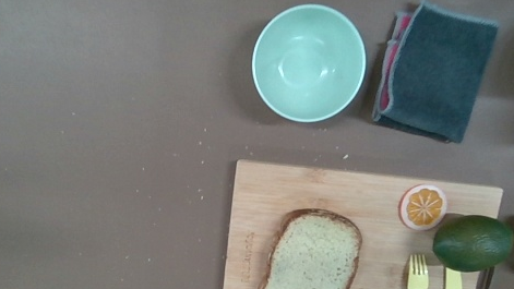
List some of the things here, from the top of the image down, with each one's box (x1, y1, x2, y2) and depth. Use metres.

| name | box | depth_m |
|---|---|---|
| dark teal cloth | [373, 1, 499, 143] | 0.476 |
| mint green bowl | [252, 4, 366, 122] | 0.478 |
| orange slice | [399, 184, 447, 230] | 0.511 |
| green avocado | [432, 215, 514, 272] | 0.463 |

